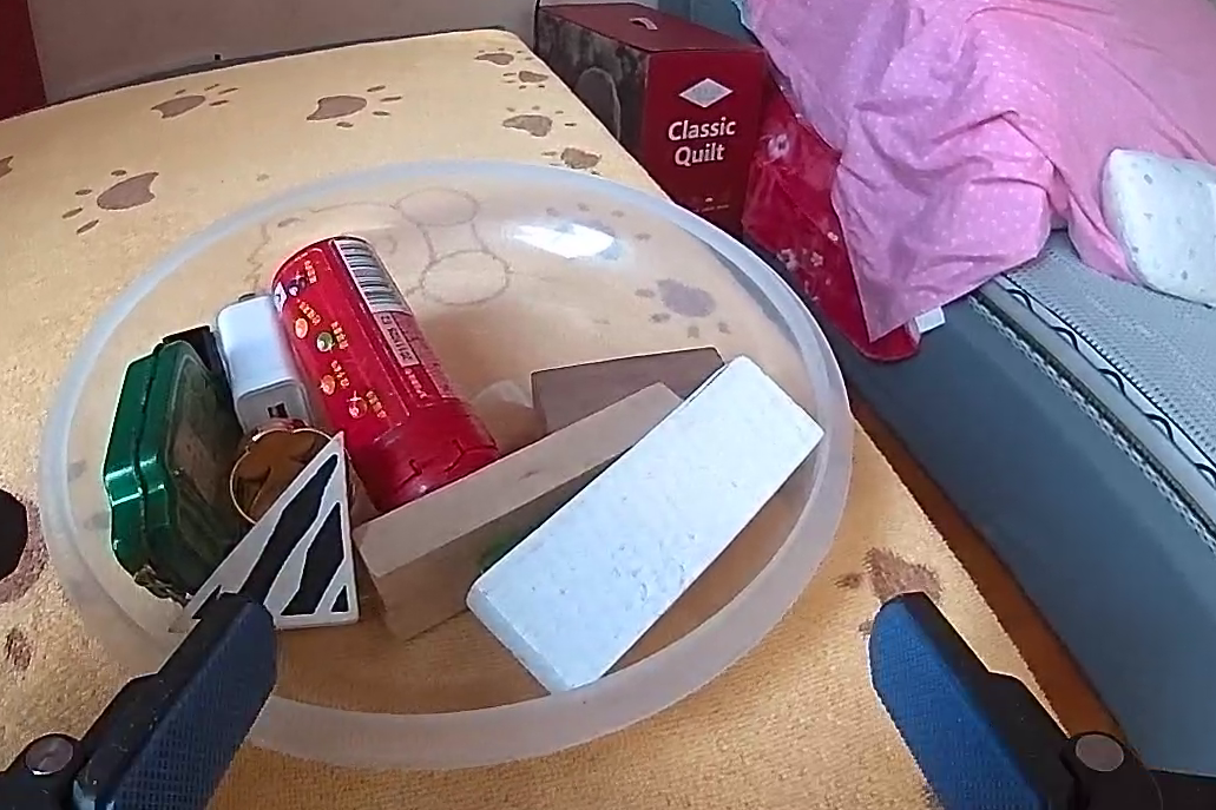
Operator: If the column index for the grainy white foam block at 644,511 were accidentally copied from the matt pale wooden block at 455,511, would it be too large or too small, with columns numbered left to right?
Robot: too small
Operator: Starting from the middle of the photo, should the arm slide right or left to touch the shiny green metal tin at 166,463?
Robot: left
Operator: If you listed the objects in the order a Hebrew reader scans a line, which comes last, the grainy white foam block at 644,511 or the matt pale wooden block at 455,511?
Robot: the matt pale wooden block
